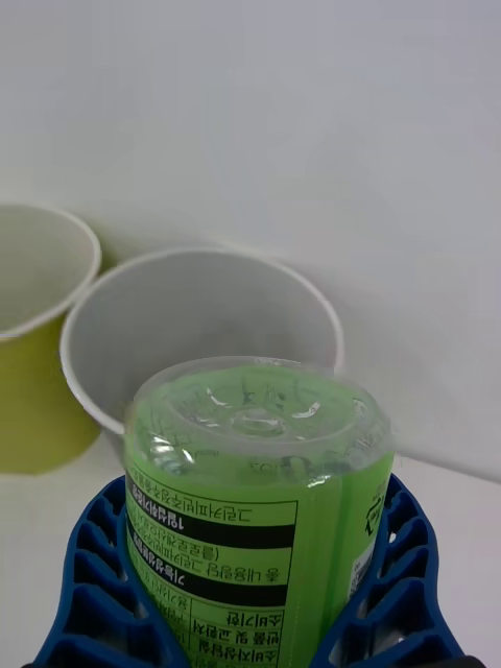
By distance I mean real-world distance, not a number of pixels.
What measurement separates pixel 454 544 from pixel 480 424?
0.134 meters

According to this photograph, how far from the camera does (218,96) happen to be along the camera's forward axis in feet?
0.926

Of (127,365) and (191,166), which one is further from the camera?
(127,365)

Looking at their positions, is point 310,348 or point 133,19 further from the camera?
point 310,348

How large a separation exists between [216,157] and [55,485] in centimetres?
38.0

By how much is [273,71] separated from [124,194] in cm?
16.8

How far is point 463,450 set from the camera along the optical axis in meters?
0.470

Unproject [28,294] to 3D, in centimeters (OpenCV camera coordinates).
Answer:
(-24.3, -4.7, 45.5)

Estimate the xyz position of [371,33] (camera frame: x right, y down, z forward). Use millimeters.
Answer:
(72, -175, 234)

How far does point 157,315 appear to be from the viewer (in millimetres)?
383

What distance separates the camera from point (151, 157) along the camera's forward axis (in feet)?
1.083

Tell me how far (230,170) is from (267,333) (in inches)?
6.09

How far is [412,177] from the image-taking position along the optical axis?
28.3 cm

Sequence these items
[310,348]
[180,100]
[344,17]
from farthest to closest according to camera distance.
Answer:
[310,348] → [180,100] → [344,17]

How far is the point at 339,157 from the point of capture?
287mm

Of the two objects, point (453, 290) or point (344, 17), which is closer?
point (344, 17)

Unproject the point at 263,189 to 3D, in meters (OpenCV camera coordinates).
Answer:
(0.014, -0.116, 0.322)

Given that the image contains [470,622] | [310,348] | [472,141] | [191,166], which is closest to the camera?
[472,141]

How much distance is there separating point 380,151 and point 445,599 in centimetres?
42.0

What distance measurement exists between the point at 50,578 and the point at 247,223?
378 millimetres

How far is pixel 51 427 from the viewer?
1.319ft

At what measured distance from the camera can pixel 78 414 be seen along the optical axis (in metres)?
0.416

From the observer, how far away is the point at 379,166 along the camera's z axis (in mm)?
284
